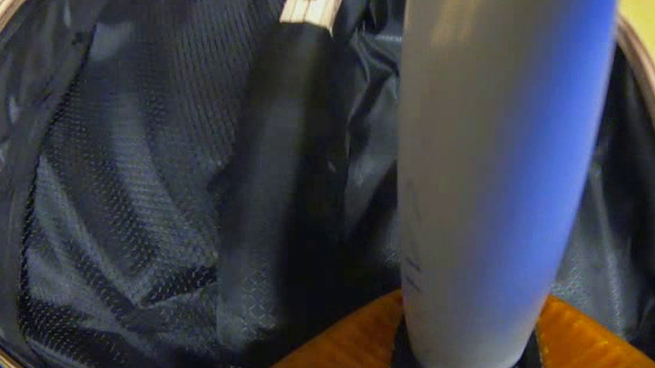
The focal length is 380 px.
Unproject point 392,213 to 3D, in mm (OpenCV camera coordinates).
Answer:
(34, 18, 198)

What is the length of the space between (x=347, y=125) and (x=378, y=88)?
39 mm

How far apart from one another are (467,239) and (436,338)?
42mm

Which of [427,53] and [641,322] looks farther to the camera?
[641,322]

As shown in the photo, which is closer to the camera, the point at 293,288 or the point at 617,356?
the point at 617,356

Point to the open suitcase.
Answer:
(111, 174)

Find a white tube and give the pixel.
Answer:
(506, 92)

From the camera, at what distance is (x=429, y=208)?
65 mm

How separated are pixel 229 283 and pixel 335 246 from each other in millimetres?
61

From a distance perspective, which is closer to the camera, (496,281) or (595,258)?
(496,281)

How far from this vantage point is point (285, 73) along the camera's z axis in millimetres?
166

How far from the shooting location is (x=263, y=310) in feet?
0.444

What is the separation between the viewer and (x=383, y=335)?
0.108 metres

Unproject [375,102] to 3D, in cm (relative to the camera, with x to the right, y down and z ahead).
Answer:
(2.8, -5.6, 22.1)

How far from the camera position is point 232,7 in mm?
195

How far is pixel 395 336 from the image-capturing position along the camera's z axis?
0.349 feet

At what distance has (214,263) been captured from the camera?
0.160 metres

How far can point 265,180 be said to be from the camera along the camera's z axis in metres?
0.152

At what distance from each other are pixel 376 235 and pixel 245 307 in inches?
3.38
